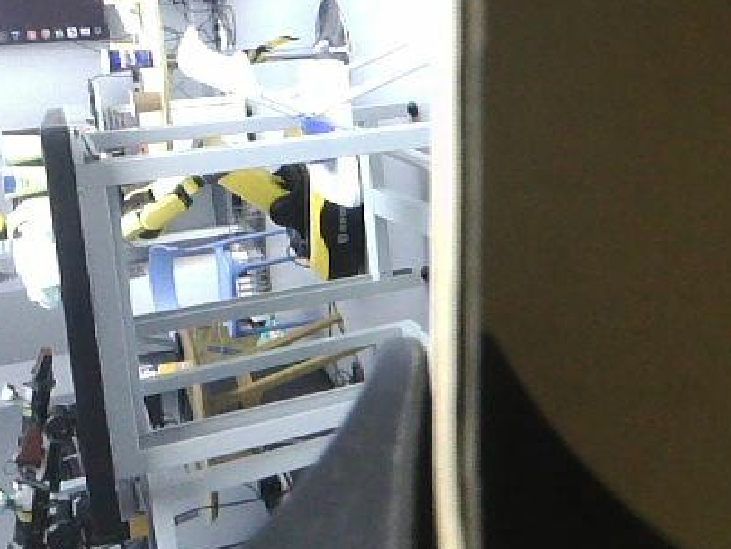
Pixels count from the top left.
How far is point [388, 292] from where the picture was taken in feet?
10.2 feet

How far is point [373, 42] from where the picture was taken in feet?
10.4 feet

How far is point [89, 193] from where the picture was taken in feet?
5.1 feet

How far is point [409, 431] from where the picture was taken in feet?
0.3 feet

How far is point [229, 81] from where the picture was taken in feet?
8.2 feet

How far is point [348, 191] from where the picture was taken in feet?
9.1 feet

